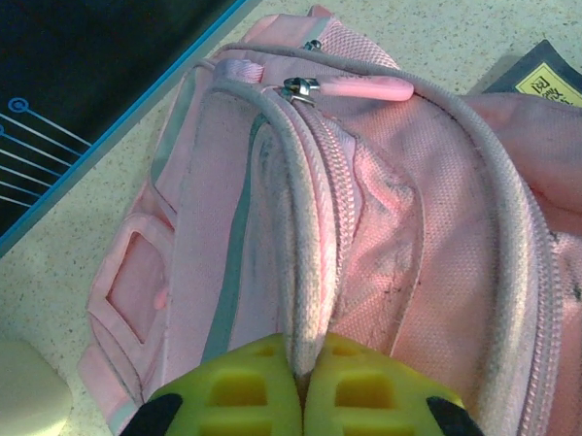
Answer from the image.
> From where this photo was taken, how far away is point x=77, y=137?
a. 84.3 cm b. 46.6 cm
b
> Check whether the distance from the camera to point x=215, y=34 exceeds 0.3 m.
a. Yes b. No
a
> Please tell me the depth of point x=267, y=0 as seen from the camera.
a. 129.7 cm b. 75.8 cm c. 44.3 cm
c
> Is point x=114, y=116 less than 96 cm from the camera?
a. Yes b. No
a
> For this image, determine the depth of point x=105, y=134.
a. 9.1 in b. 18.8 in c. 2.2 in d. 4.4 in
b
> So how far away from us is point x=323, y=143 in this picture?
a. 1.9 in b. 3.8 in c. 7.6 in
b
